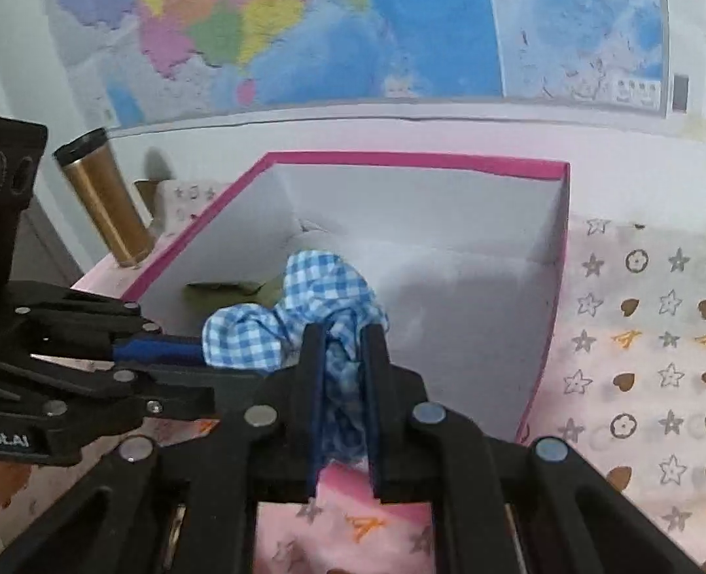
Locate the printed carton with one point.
There isn't a printed carton in this view.
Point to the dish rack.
I can't find the dish rack in this picture.
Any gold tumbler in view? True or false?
True
